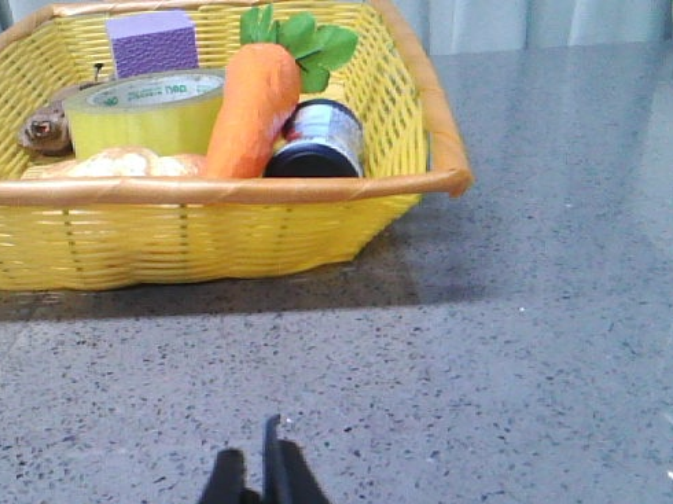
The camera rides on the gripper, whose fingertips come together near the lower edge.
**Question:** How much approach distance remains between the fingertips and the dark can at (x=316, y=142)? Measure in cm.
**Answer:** about 21.9 cm

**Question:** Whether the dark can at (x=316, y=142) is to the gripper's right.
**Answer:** yep

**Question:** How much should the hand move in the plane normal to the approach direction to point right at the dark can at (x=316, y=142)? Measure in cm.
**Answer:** right by 2.7 cm, up by 3.6 cm

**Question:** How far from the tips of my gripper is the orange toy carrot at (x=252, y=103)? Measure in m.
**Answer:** about 0.235 m

